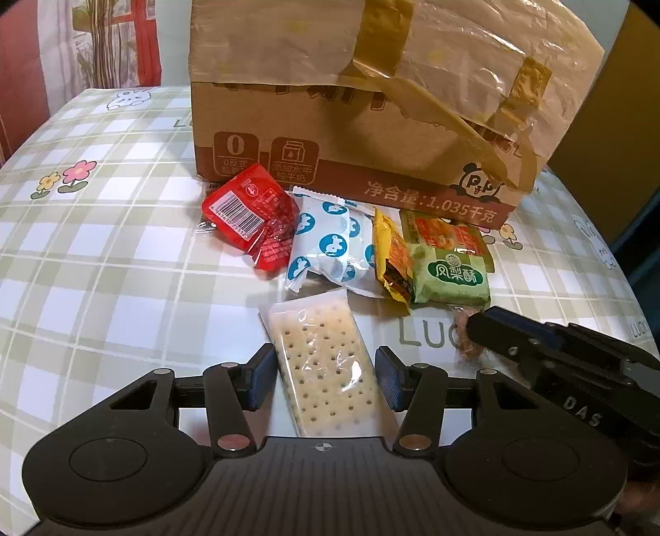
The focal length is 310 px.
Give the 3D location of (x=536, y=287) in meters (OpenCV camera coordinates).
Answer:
(0.201, 0.008, 0.242)

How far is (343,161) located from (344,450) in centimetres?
20.5

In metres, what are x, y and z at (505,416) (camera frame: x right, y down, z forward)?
(0.046, 0.035, 0.063)

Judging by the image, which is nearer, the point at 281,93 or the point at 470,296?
the point at 281,93

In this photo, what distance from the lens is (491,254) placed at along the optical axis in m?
0.254

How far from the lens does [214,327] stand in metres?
0.171

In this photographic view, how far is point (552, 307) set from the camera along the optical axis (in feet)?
0.758

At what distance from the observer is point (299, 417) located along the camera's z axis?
0.437ft

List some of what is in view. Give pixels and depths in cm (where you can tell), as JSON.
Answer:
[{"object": "red packet", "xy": [251, 217], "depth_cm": 20.8}, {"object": "clear-wrapped cracker packet", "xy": [326, 371]}, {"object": "green pineapple-cake packet", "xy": [451, 273], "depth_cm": 20.6}, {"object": "yellow packet", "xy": [392, 259], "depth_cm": 18.5}, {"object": "gold-and-red packet", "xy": [445, 233], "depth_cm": 24.7}, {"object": "taped cardboard box", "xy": [330, 135], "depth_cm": 20.2}]

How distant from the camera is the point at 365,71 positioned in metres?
0.158

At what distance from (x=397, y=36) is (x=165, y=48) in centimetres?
106.5

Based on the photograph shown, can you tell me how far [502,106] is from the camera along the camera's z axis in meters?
0.165

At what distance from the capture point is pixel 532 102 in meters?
0.158

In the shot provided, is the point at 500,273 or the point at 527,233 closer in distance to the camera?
the point at 500,273

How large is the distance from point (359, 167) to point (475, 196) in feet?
0.353

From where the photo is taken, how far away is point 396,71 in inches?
6.18

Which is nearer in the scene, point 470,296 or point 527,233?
point 470,296

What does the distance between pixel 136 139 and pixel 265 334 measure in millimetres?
266
